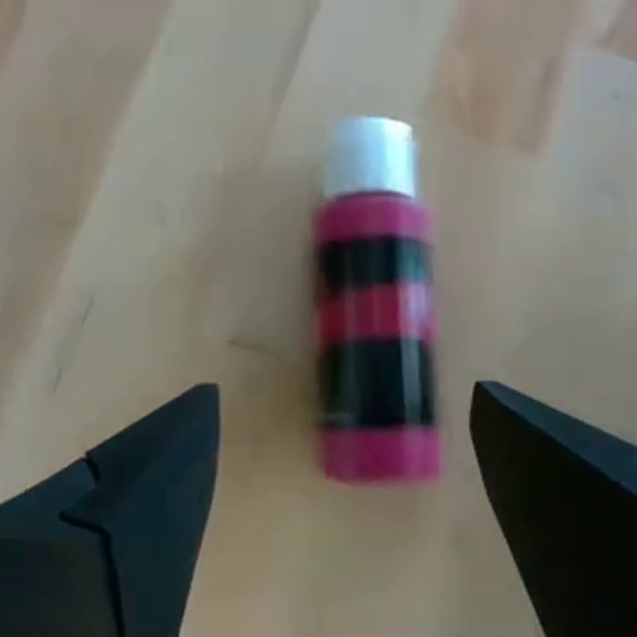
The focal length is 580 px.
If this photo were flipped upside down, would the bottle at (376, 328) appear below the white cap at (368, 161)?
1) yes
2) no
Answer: 2
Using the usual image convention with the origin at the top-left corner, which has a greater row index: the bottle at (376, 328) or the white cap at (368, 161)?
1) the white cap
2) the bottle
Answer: 2
